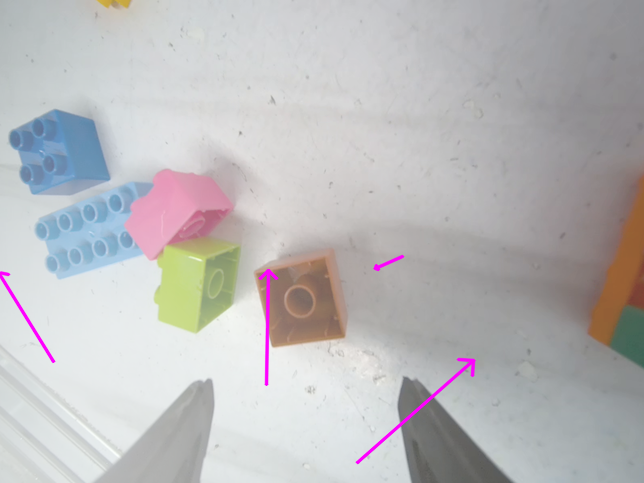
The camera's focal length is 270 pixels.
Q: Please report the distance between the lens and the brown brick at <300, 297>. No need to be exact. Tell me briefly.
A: About 12 cm from the camera.
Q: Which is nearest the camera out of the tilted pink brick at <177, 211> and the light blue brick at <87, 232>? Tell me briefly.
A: It looks like the tilted pink brick is nearer.
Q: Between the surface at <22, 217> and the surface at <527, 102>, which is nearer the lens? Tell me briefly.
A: The surface at <527, 102> is nearer the lens.
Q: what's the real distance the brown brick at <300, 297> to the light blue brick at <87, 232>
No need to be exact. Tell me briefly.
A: approx 11 cm
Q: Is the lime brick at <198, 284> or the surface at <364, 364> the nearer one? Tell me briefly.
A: The lime brick at <198, 284> is closest.
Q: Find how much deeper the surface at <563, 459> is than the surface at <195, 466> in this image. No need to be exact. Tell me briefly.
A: Depth difference is 4 cm.
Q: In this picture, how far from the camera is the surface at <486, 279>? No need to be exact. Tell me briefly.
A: Around 12 cm.
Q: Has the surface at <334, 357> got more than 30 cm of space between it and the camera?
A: nope
